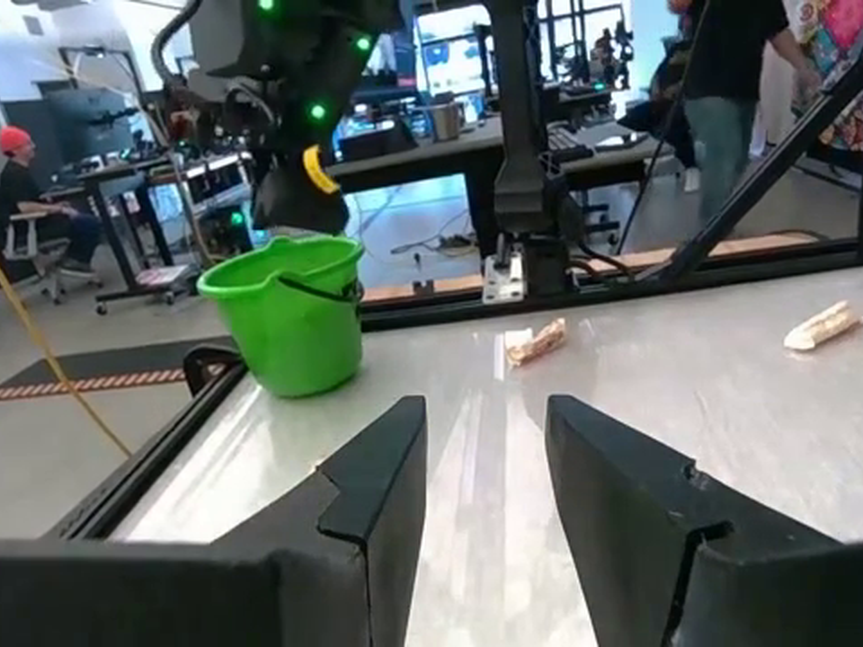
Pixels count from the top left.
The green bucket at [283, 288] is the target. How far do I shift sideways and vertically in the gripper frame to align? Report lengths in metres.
left by 0.151m; down by 0.088m

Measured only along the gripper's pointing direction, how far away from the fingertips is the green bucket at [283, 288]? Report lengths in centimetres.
approx. 40.7cm

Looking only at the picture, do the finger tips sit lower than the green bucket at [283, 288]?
yes

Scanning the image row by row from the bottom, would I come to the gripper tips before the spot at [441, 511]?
no

